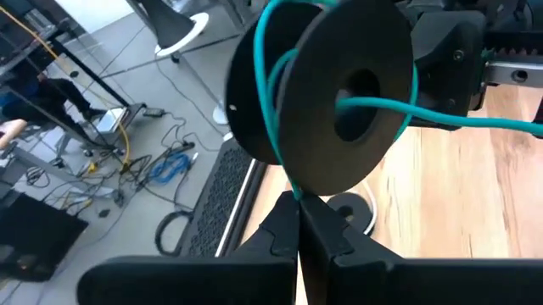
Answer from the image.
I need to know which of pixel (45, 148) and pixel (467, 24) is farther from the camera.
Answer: pixel (45, 148)
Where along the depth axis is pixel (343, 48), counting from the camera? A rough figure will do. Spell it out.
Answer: eight centimetres
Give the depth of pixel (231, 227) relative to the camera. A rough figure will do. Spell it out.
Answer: forty-seven centimetres
